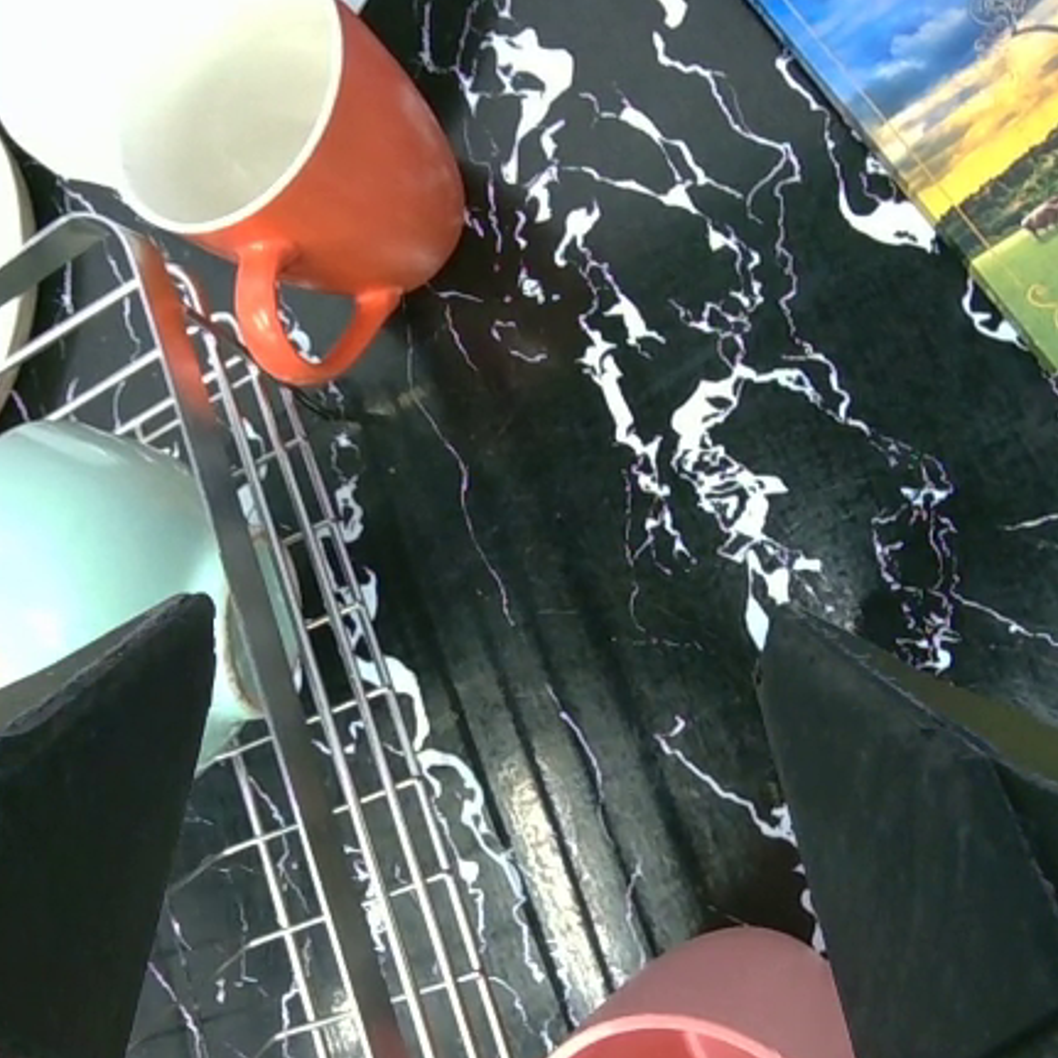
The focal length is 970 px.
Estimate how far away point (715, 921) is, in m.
0.286
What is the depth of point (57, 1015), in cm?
9.9
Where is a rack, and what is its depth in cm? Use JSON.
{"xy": [312, 811], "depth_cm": 21.8}
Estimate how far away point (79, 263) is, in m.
0.420
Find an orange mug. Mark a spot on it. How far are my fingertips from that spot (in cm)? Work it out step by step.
Where the fingertips would meet: pixel (476, 627), depth ≈ 14.9 cm
Orange mug: pixel (278, 141), depth ≈ 30.1 cm
Ahead = object depth - fingertip depth = 30.1 - 14.9 = 15.2 cm
Right of the fingertips ≈ -6.4 cm
Down from the fingertips ≈ -13.2 cm
Total distance = √(ahead² + right² + down²) = √(15.2² + (-6.4)² + (-13.2)²) = 21.1 cm
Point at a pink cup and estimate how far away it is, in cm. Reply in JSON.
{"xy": [737, 1005], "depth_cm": 19.8}
